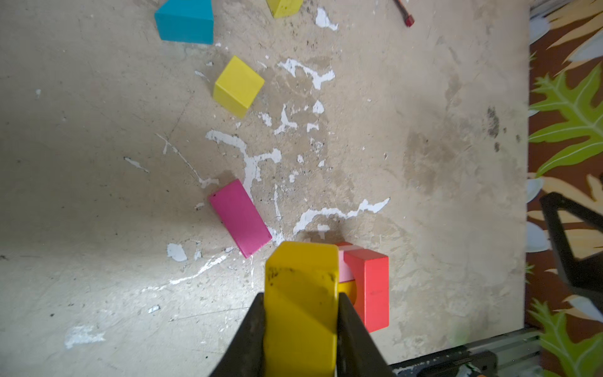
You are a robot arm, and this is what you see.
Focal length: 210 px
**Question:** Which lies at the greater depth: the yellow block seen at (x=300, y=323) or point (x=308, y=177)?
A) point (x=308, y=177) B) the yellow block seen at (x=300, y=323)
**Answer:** A)

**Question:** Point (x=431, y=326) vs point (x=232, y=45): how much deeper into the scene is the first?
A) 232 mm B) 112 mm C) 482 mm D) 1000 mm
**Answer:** B)

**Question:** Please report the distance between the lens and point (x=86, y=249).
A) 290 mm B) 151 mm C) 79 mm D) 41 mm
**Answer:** B)

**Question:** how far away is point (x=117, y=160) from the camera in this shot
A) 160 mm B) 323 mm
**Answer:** A)

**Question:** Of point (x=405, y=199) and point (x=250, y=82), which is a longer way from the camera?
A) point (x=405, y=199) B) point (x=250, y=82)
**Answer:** A)

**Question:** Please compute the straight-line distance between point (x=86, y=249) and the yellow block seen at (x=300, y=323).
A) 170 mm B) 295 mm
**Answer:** A)

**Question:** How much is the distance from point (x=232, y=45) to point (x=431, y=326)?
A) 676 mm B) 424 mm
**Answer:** B)

